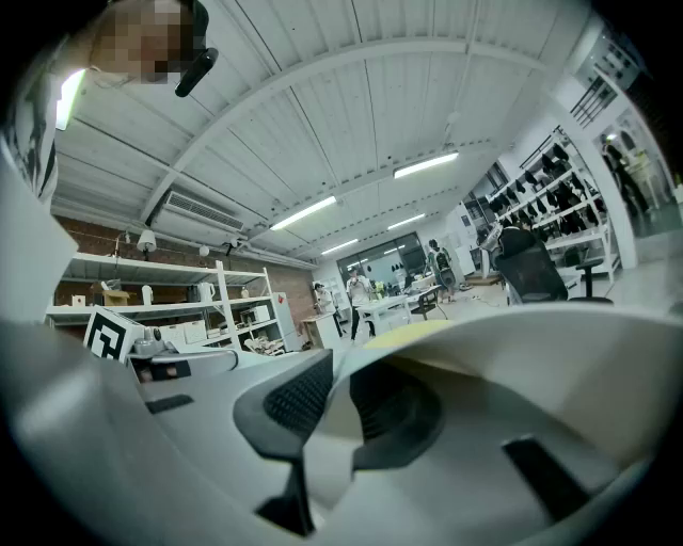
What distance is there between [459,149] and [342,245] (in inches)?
149.73

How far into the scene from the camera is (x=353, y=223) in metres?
4.460

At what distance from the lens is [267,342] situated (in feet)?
7.634

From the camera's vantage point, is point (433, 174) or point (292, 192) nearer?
point (292, 192)

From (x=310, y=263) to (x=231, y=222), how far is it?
10.074ft

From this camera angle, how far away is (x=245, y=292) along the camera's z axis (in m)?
2.336

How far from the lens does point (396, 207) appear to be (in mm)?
4227

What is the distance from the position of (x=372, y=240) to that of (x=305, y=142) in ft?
12.528

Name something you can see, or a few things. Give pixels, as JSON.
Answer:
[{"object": "tablecloth", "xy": [534, 357]}]

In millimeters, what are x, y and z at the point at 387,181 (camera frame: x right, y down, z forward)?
(938, -1800, 2932)

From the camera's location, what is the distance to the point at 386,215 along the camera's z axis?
4.441m

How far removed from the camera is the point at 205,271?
1.662 m

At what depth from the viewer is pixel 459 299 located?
344.0 centimetres

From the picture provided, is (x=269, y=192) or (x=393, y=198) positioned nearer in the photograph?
(x=269, y=192)

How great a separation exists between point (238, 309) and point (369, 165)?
3441 mm

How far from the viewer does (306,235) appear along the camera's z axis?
4.251 metres

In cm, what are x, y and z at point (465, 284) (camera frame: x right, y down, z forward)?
(398.7, 43.9, 437.8)

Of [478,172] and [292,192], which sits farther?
[478,172]
